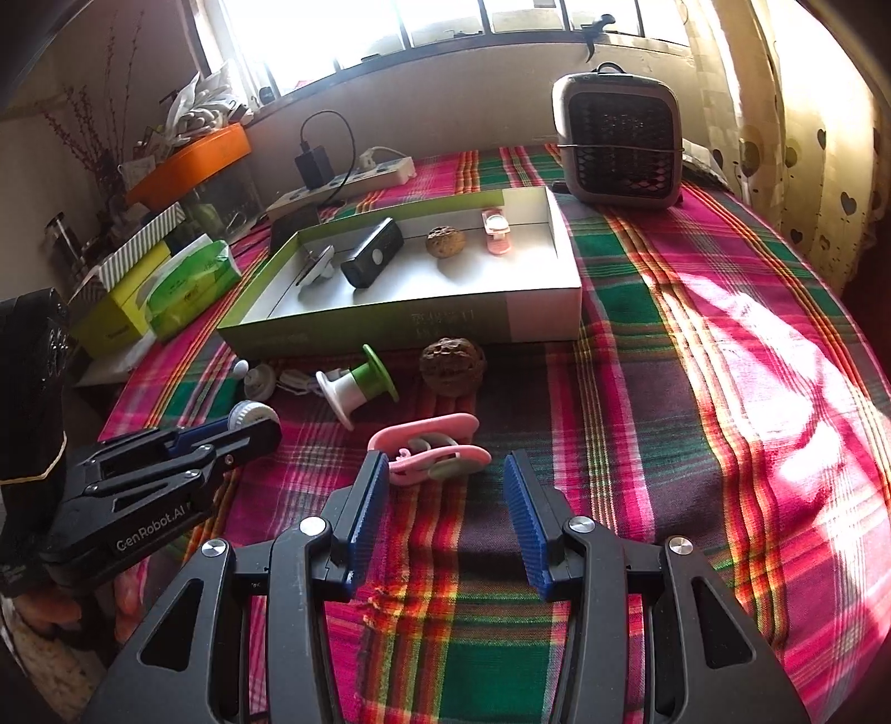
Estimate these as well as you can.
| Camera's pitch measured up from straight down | 44 deg |
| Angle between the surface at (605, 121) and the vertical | 5 deg |
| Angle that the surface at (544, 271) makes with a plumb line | 88 deg |
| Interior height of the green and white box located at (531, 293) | 0.035 meters |
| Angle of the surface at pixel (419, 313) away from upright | 1 deg |
